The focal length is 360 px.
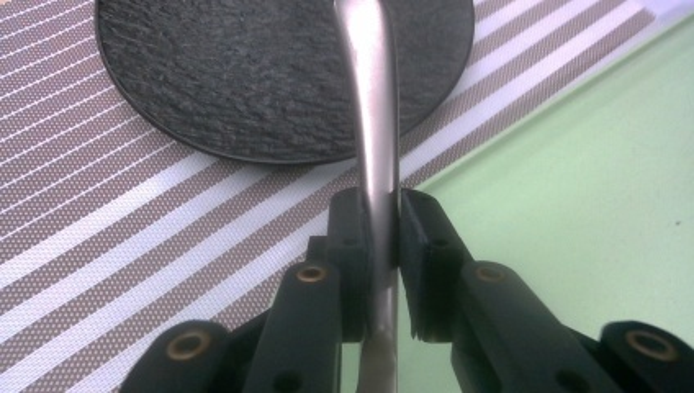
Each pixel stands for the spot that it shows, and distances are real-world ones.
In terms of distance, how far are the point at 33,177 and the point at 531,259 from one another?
25.7cm

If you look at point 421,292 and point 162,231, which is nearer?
point 421,292

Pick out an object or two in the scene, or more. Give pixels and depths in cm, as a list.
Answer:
- round dark textured plate [246,74]: 19.3 cm

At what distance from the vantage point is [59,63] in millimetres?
202

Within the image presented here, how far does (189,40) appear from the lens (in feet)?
0.641

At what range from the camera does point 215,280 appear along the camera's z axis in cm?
16.9

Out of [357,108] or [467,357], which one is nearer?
[467,357]

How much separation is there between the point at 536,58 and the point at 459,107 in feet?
0.221

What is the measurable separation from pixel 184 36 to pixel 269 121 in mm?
73

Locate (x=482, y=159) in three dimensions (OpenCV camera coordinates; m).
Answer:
(0.073, -0.020, 0.193)

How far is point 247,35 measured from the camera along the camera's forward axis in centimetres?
20.2

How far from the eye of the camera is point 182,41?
194mm

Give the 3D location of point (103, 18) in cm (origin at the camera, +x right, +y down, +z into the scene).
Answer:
(-13.0, -9.5, 18.8)

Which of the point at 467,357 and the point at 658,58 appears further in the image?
the point at 658,58

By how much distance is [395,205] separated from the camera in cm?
9.7

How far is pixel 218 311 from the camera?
16.5 centimetres

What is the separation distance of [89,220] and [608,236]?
0.267 m

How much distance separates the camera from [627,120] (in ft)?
0.697
